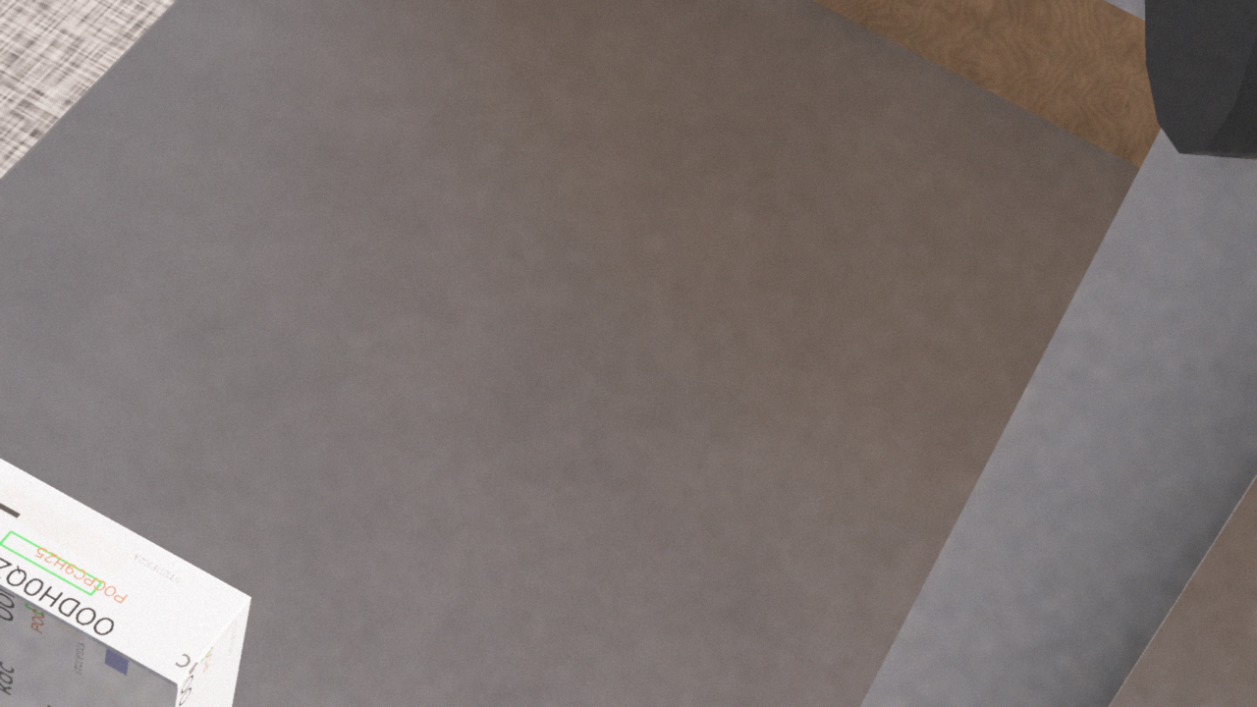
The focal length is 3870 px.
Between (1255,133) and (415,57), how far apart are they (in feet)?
2.953

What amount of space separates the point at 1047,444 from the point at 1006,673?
0.074 meters

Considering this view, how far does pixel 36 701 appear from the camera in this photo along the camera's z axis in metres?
1.115

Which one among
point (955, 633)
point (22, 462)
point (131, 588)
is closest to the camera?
point (955, 633)

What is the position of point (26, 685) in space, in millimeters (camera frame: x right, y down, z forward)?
(-173, 96, 1112)

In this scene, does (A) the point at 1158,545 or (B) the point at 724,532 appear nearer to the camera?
(A) the point at 1158,545

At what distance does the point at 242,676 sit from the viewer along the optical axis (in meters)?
1.304

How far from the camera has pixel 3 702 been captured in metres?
1.124

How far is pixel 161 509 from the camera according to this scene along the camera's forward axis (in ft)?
4.405

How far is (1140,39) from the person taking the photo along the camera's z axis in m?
1.497

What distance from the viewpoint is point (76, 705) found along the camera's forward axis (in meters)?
1.106

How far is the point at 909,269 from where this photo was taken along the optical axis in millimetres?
1481

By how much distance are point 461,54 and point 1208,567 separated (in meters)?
0.353

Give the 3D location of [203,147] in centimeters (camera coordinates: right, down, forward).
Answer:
(-16.0, -7.7, 145.6)

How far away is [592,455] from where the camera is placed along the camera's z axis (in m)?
1.393

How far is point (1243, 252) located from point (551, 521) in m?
0.710

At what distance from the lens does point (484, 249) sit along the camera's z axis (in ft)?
4.750

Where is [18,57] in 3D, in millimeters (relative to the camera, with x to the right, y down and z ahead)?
(-436, -212, 2766)

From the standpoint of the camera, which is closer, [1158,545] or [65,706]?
[1158,545]

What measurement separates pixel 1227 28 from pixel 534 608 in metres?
0.742

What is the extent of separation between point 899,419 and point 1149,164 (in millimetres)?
735

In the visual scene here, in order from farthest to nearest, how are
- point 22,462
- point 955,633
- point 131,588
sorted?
point 22,462 → point 131,588 → point 955,633
